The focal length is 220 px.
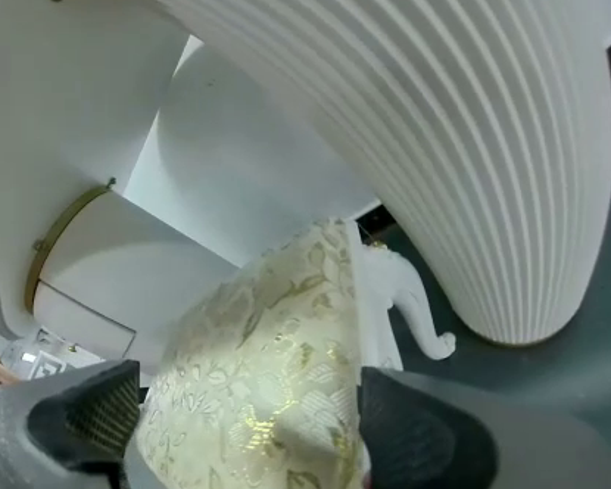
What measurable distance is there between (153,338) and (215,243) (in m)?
0.383

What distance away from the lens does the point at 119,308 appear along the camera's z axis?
321 mm

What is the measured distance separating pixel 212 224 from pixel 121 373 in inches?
25.31

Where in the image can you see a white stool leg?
(408,301)

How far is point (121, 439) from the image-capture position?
4.9cm

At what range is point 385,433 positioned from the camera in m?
0.061

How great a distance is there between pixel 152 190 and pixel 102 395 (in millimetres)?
673

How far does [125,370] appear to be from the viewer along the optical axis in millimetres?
58

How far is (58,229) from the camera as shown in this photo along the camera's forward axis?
0.821 ft

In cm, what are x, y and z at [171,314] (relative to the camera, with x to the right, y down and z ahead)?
(-27.4, 14.8, 39.2)

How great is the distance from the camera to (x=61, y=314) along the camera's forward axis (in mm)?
249

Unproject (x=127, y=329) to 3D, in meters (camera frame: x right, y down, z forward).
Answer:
(-0.343, 0.170, 0.328)

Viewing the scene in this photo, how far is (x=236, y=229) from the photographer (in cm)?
66.8

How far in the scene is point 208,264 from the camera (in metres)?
0.494
